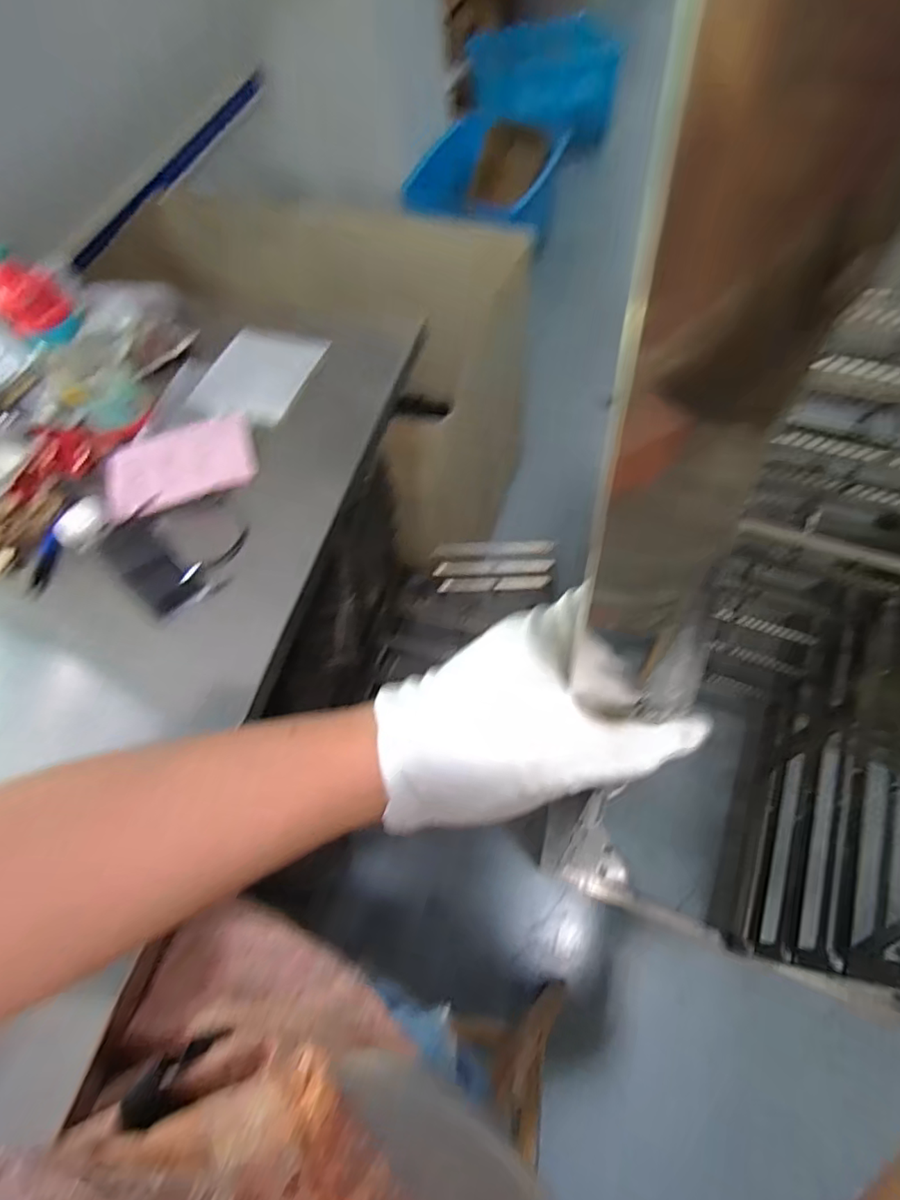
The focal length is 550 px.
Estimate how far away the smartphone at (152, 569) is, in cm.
62.5
